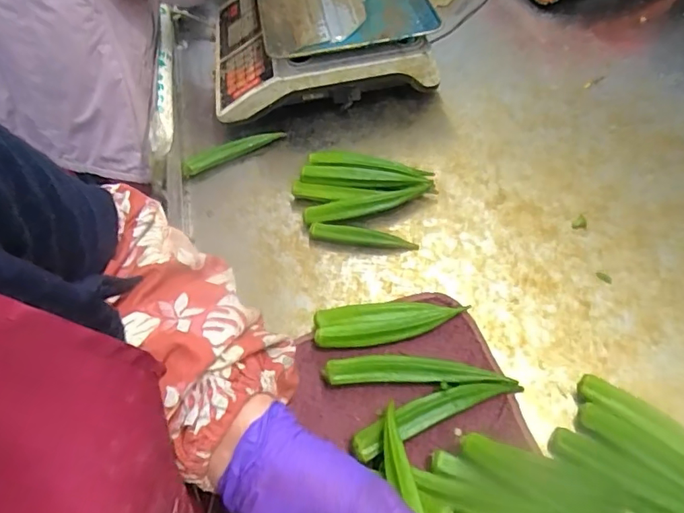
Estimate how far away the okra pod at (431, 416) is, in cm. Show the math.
Endpoints: (353, 455), (512, 382)
Physical span: about 15.0 cm
Apparent span = sqrt((512 - 353)^2 + (455 - 382)^2) = 175 px
Focal length: about 500 px
Depth = focal length * physical span / apparent span = 500 * 15.0 / 175 = 42.9 cm
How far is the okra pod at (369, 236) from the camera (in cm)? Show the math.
Endpoints: (308, 232), (416, 244)
Physical span: about 12.3 cm
Apparent span = sqrt((416 - 308)^2 + (244 - 232)^2) = 109 px
Depth = focal length * physical span / apparent span = 500 * 12.3 / 109 = 56.4 cm
